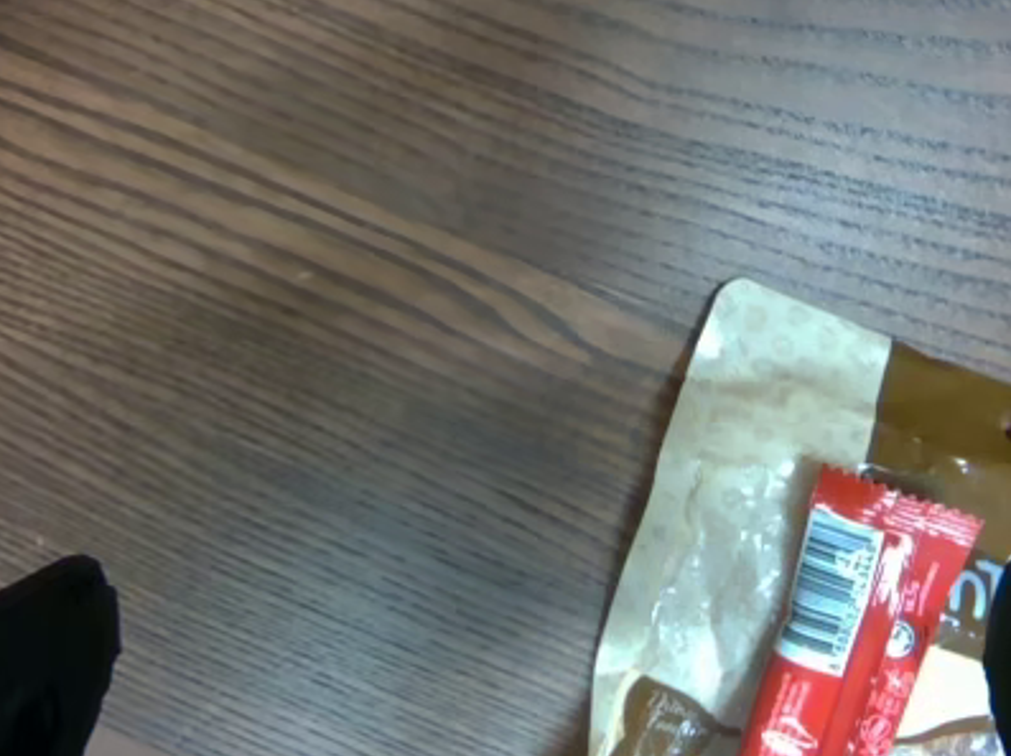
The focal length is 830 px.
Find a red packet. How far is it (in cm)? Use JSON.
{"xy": [884, 540], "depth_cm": 17.2}
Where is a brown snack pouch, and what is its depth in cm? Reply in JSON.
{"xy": [805, 398], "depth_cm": 19.3}
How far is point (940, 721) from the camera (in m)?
0.18
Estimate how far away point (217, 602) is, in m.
0.22
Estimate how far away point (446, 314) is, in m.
0.20
